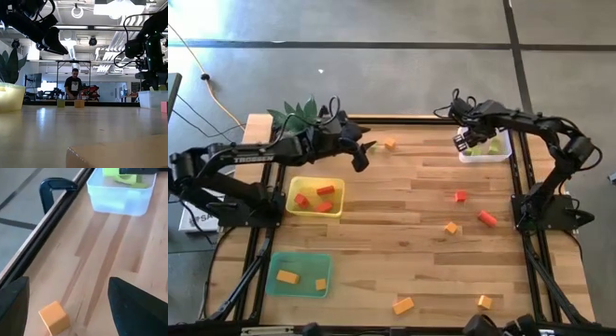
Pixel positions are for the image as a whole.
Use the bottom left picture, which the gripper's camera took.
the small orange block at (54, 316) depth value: 28cm
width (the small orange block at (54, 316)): 3cm
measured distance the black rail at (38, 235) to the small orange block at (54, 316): 20cm
